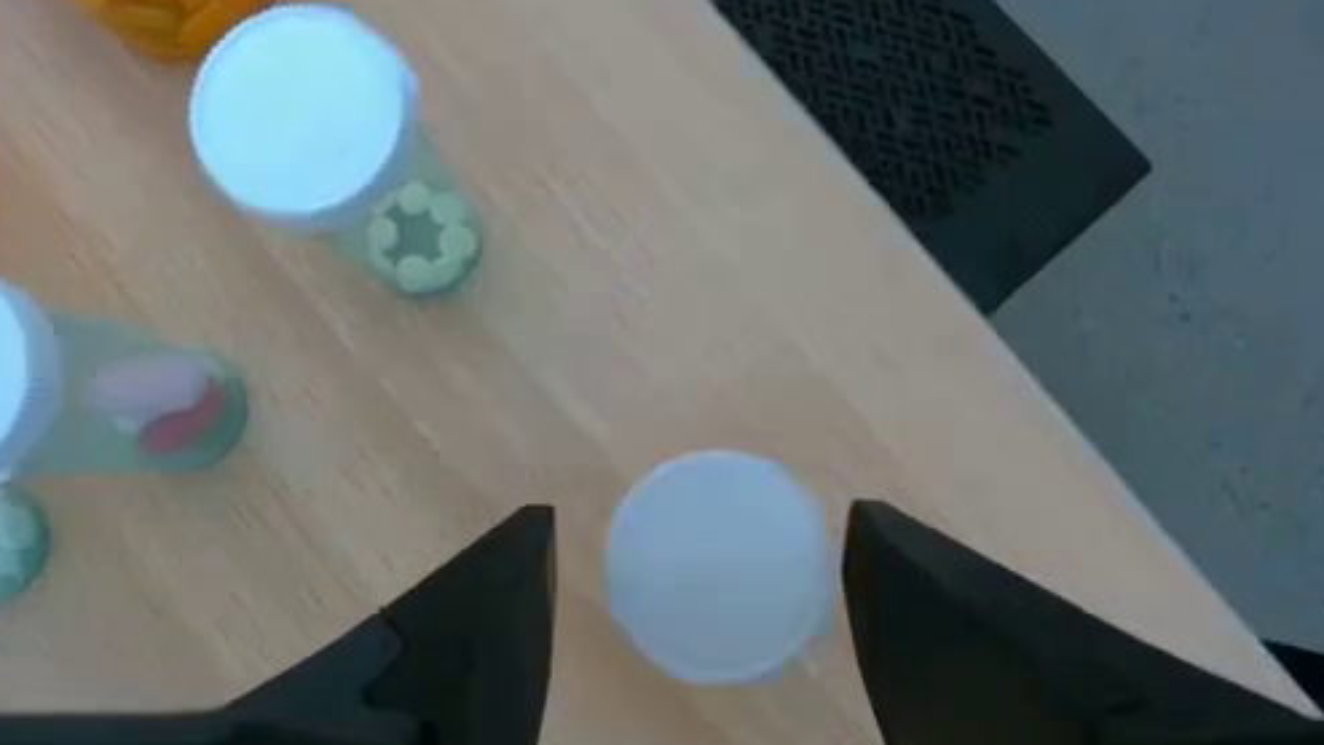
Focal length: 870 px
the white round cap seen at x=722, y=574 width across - 2.4cm.
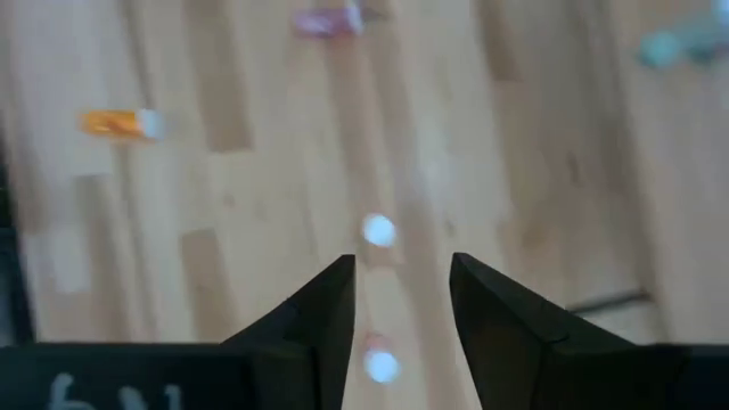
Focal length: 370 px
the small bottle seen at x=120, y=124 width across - 2.8cm.
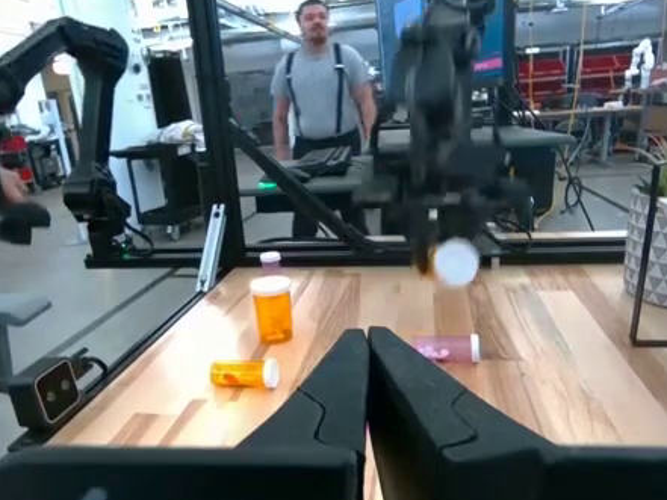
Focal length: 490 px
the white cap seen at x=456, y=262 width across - 4.6cm.
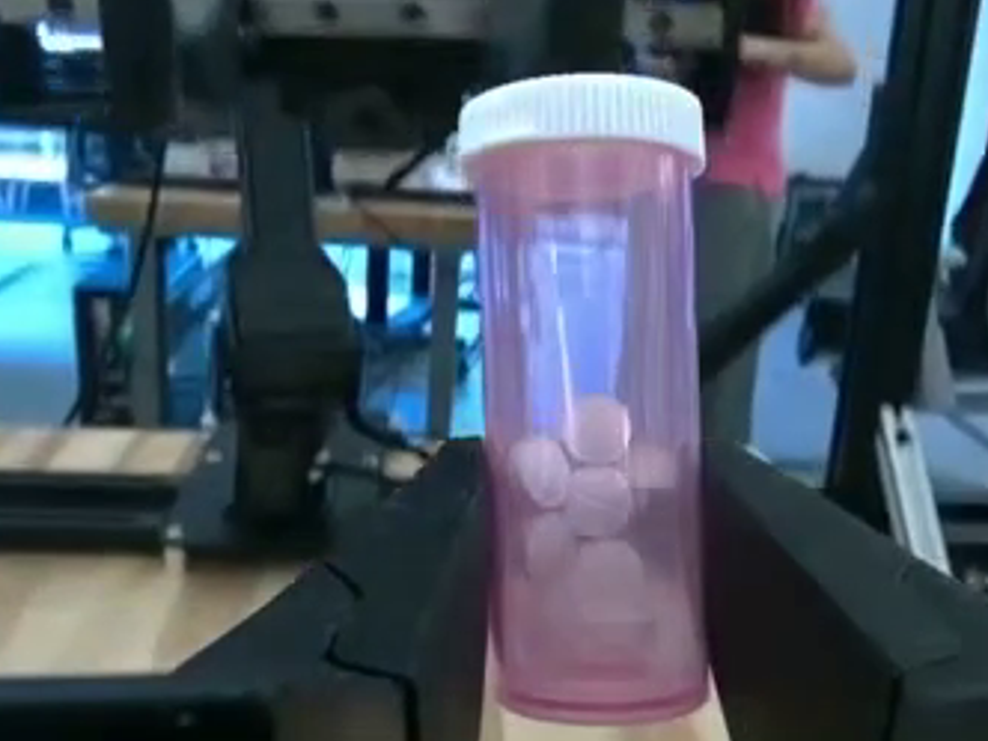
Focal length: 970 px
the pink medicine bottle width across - 2.1cm.
